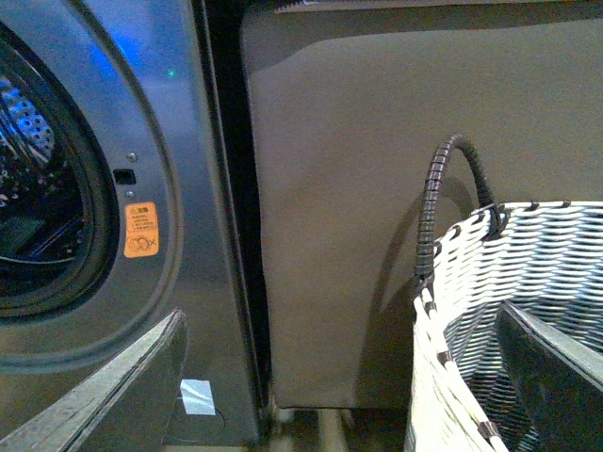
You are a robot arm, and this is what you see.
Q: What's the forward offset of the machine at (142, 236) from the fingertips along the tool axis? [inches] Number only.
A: 10.2
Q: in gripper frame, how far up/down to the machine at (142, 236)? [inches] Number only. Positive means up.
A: -5.2
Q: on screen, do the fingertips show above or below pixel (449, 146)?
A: below
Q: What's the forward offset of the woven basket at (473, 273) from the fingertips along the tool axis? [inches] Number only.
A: 9.0
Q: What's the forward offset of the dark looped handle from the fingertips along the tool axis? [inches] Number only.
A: 6.0
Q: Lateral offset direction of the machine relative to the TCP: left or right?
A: left
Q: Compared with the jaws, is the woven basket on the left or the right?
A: right
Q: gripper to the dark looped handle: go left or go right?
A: right
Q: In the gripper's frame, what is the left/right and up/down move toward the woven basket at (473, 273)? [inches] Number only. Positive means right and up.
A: 6.5, -6.2
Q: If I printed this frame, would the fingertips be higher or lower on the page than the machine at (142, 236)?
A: lower
